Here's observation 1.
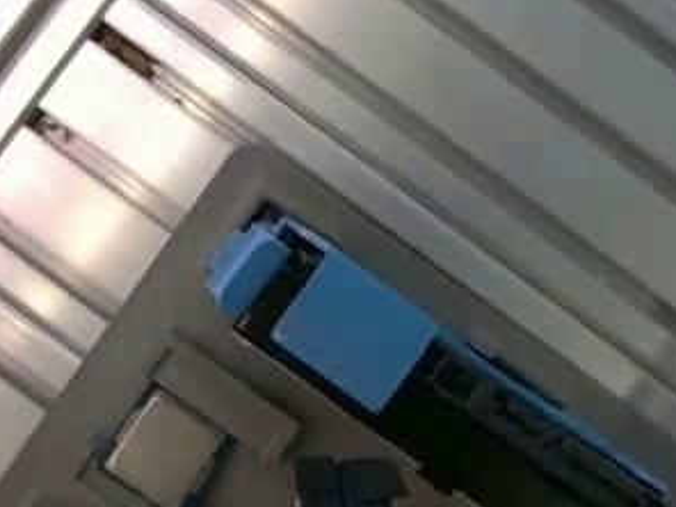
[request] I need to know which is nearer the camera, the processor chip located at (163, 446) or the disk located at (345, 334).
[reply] The disk
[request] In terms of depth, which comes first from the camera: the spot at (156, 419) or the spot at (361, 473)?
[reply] The spot at (361, 473)
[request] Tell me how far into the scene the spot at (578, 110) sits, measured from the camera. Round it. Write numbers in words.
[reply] Thirty-four centimetres
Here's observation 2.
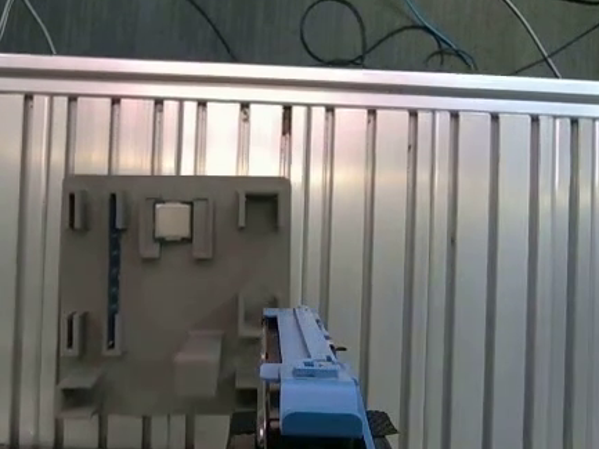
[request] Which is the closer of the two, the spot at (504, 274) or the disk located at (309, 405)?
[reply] The disk located at (309, 405)
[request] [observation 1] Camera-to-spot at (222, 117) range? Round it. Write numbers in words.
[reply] Thirty-three centimetres
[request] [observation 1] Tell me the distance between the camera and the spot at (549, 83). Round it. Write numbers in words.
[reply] Thirty-four centimetres
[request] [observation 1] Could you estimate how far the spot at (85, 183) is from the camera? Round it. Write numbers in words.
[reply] Thirty-three centimetres
